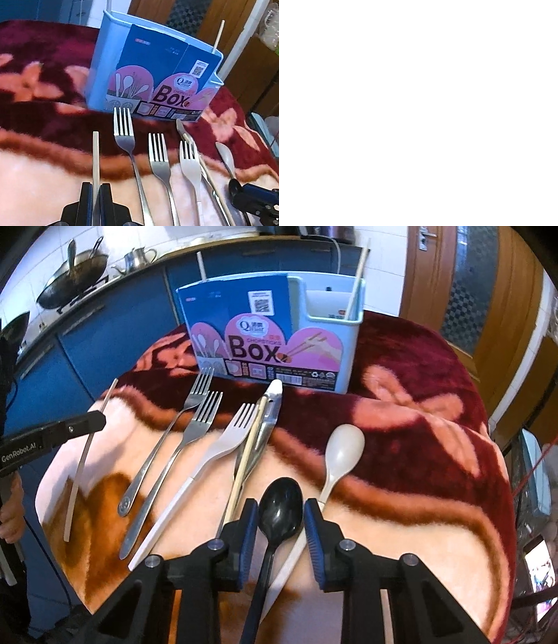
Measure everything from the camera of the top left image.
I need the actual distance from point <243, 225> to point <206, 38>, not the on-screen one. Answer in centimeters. Straight line: 149.9 cm.
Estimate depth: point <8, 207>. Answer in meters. About 0.115 m from the camera.
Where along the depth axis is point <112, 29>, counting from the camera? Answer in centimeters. I'd say 18.5 cm.
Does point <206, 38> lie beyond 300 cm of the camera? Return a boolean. false
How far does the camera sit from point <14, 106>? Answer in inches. Approximately 7.5 in.
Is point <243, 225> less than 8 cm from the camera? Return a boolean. false
